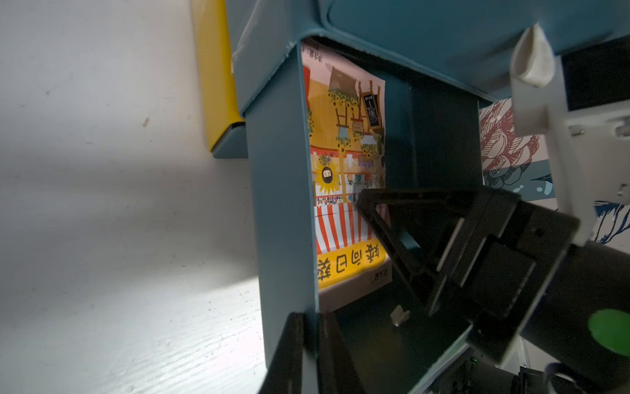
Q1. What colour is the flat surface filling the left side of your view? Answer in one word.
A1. White

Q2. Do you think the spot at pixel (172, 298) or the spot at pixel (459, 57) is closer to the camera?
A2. the spot at pixel (459, 57)

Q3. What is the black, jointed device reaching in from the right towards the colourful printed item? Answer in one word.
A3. Gripper

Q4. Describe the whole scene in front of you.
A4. A black gripper reaches from the right into an open blue container, where a colourful printed item with a yellow and red-striped design stands against the inside wall. The container sits on a pale surface, with a yellow and blue object beside it. Dark gripper fingertips also show at the bottom edge, and patterned items are partly visible on the right.

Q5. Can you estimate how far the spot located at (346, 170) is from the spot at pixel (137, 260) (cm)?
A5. 15.7 centimetres

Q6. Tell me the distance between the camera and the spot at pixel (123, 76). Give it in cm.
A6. 16.2 centimetres

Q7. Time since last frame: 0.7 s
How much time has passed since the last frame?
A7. 0.7 seconds

